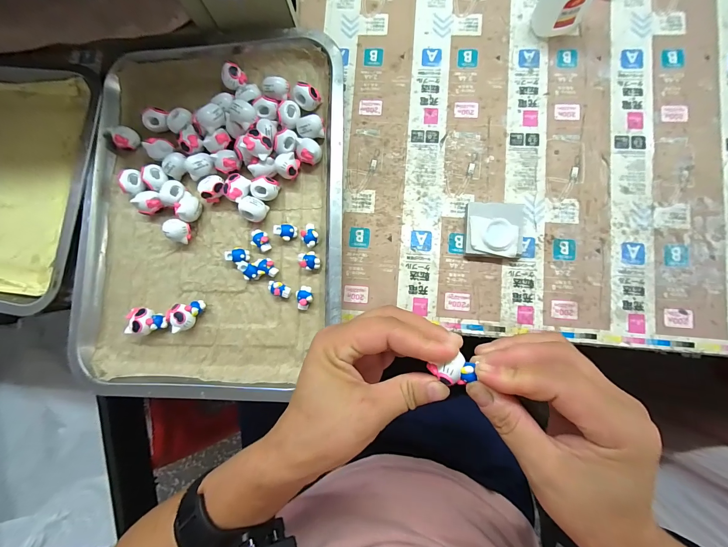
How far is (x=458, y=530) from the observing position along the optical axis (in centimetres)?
28.7

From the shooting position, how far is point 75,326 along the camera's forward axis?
0.308m

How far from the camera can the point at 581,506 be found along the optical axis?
6.41 inches

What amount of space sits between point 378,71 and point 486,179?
15.7 centimetres

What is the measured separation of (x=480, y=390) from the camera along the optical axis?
7.44 inches

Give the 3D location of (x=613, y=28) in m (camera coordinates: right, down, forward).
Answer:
(0.244, -0.240, 0.309)

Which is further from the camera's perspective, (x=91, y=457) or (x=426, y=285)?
(x=91, y=457)

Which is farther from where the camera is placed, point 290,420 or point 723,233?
point 723,233

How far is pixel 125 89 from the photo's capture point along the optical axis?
0.339 meters

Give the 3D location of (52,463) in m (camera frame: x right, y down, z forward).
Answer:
(-0.571, 0.348, 0.579)

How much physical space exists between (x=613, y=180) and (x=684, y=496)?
0.496 metres

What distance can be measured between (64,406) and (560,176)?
888 mm

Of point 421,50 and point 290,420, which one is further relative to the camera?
point 421,50

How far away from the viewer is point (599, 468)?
0.161 metres

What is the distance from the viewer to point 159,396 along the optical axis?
11.43 inches

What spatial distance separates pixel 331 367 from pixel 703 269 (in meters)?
0.341

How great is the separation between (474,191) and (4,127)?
1.633 ft

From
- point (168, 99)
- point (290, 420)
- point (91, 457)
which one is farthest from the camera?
point (91, 457)

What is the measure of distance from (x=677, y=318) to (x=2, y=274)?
0.673 metres

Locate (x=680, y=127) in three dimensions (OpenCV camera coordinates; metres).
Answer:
(0.296, -0.136, 0.295)

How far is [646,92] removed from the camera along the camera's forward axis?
0.299 metres

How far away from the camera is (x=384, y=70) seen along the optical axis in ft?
1.064

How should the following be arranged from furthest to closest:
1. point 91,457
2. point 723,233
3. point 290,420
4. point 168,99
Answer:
point 91,457 > point 168,99 > point 723,233 > point 290,420
